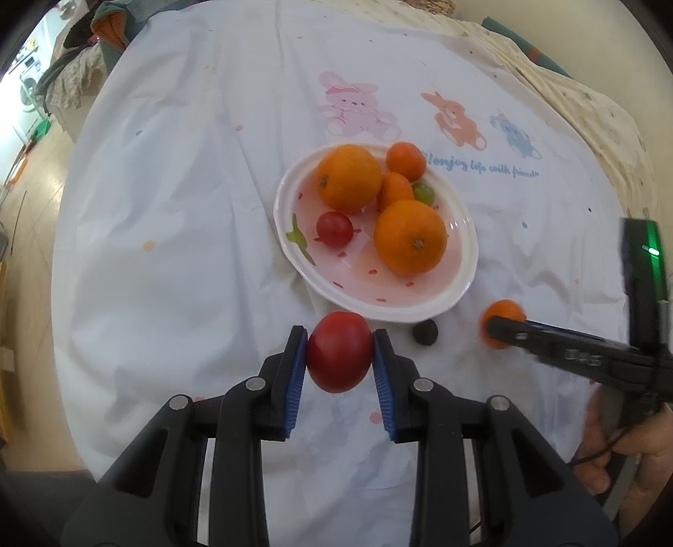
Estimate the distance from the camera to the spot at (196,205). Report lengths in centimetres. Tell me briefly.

The depth is 19.4 cm.

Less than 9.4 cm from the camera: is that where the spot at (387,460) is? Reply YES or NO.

NO

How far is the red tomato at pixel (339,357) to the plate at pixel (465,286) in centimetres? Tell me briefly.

roughly 15.4 cm

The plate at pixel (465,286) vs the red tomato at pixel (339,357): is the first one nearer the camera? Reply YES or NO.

NO

